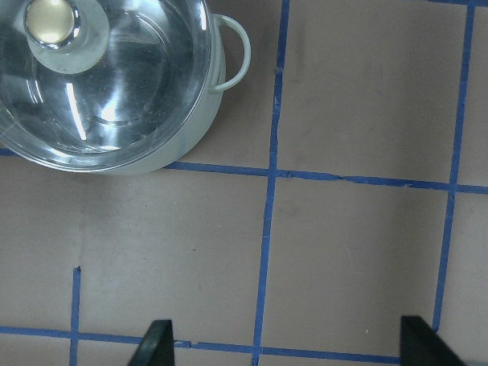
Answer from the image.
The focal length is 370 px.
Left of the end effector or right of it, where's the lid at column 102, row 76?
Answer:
Left
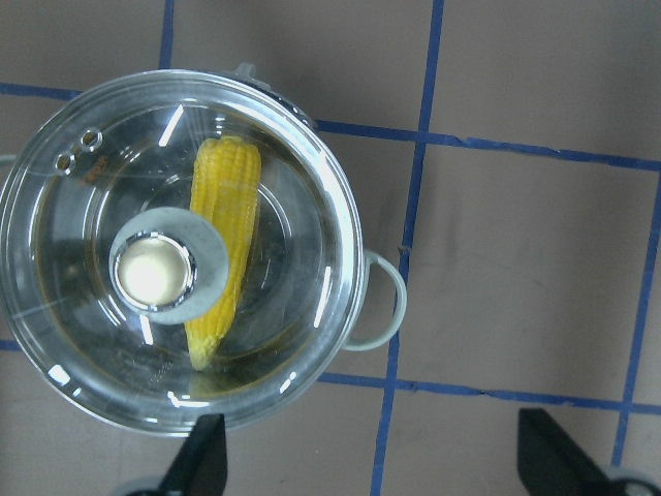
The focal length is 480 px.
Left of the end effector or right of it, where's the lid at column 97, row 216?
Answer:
Left
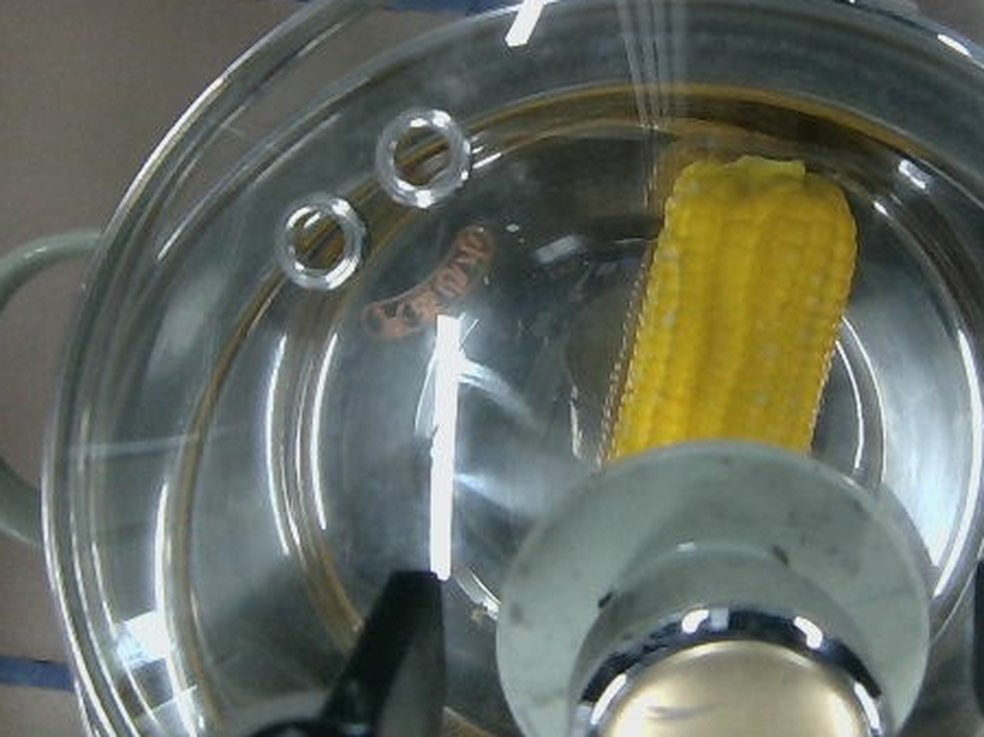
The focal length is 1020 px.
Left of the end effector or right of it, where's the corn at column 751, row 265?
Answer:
Right
